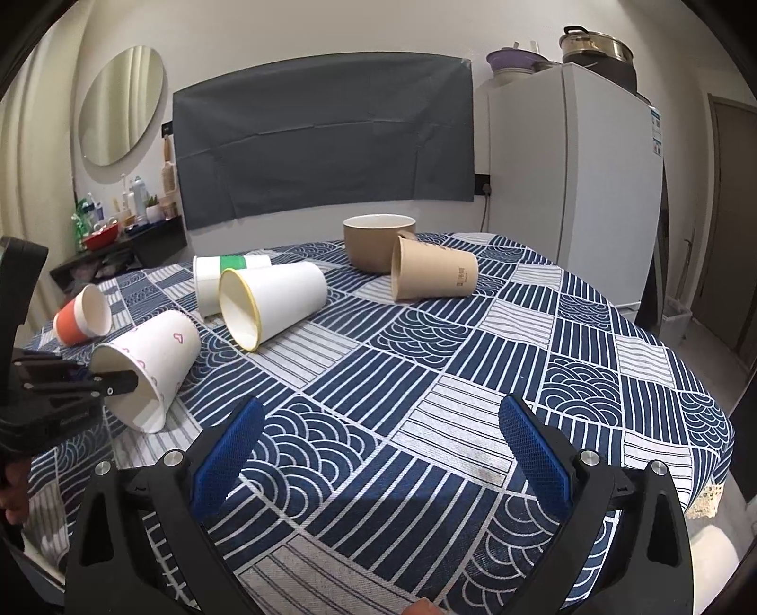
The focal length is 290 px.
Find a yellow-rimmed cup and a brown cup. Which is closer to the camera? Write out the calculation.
Yellow-rimmed cup: at (261, 302), depth: about 22.2 cm
Brown cup: at (369, 235), depth: about 35.8 cm
Comparison: 22.2 < 35.8
Answer: yellow-rimmed cup
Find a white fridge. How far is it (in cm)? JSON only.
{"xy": [574, 146], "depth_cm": 51.7}
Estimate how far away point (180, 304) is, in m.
0.35
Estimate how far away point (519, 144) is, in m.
0.77
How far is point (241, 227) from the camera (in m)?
1.01
